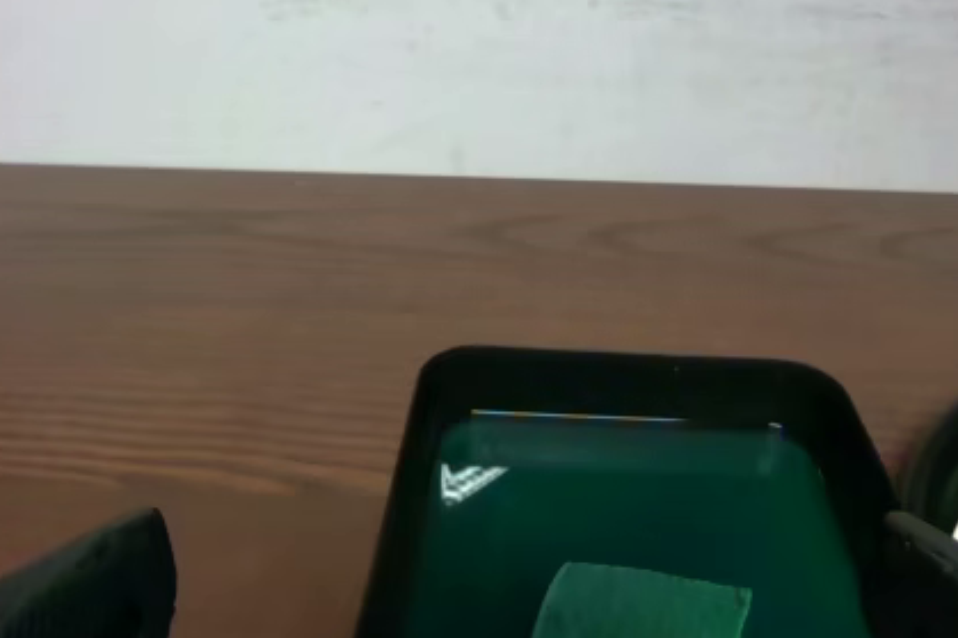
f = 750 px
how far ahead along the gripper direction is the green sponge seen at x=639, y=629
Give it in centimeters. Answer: 9.3 centimeters
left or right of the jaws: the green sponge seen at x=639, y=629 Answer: Right
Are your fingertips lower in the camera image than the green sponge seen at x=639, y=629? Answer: No
